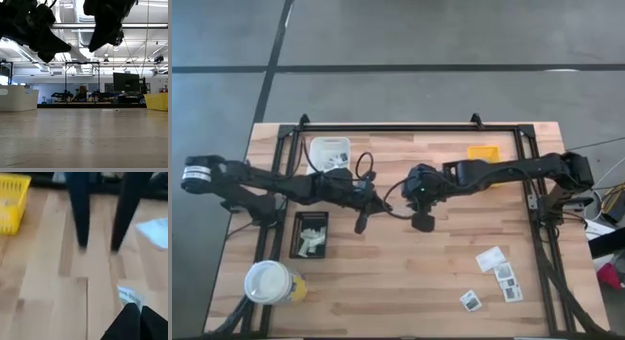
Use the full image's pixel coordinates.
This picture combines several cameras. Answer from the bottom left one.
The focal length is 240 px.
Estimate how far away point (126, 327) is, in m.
0.081
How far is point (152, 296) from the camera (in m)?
0.337
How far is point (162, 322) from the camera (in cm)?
8.6
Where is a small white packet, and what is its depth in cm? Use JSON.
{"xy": [127, 295], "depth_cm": 33.1}
